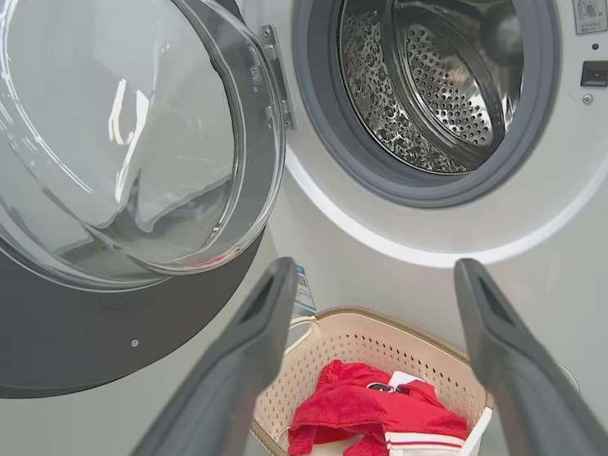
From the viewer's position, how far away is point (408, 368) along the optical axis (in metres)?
0.545

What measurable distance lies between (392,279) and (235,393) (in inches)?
20.03

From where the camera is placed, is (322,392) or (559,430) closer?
(559,430)

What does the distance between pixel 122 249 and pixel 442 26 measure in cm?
61.1

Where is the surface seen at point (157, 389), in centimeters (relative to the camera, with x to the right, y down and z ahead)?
(-26.6, 29.3, 74.3)

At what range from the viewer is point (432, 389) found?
1.580 feet

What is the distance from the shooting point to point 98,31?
356 millimetres

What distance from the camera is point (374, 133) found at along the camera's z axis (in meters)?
0.550

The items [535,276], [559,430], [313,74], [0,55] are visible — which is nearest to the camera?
[559,430]

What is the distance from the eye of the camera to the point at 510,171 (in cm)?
40.2

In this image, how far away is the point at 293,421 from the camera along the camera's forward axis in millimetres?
543

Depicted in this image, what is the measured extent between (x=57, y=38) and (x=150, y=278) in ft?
0.657

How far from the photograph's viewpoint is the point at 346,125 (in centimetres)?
53.0

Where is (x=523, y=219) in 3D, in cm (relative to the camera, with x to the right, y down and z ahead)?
(23.5, -1.1, 41.0)

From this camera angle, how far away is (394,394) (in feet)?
1.546

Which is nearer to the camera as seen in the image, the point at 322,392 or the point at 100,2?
the point at 100,2

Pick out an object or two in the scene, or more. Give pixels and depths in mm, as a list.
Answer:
- bare speckled drum [442, 78]: 685 mm

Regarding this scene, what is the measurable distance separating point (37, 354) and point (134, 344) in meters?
0.084
